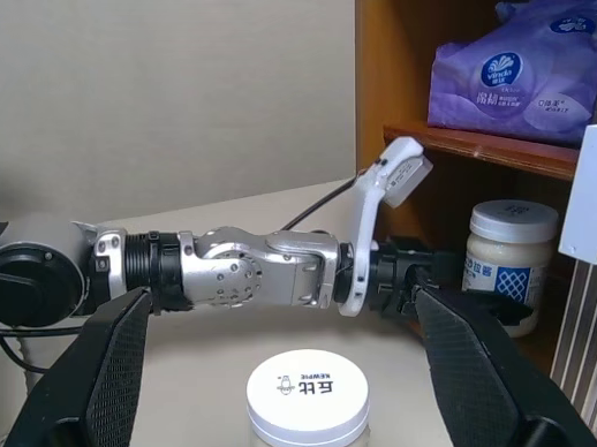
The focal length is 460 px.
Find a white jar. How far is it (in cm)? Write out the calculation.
Location: (307, 394)
Edge pixels: (252, 426), (368, 426)
Span in pixels = 368 - 252 = 116 px
True span ≈ 5.3 cm
Distance = focal length × true span / span in pixels = 460 × 5.3 / 116 = 21.0 cm
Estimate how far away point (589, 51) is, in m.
0.260
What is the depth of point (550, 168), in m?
0.251
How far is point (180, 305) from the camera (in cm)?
33.5
